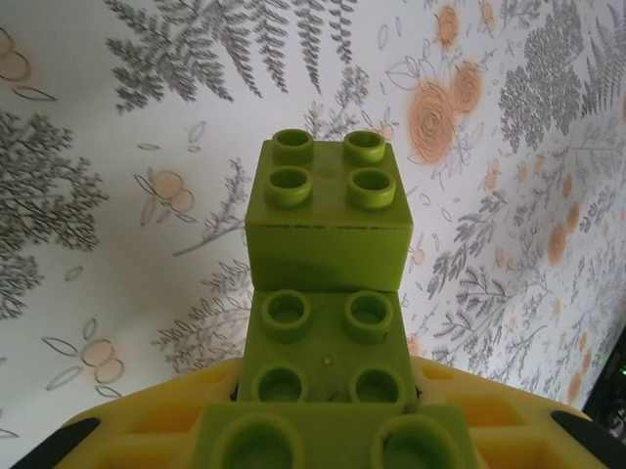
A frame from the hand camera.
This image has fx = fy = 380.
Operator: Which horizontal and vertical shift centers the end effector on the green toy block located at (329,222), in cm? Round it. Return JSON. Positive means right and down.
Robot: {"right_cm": 0, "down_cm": -4}
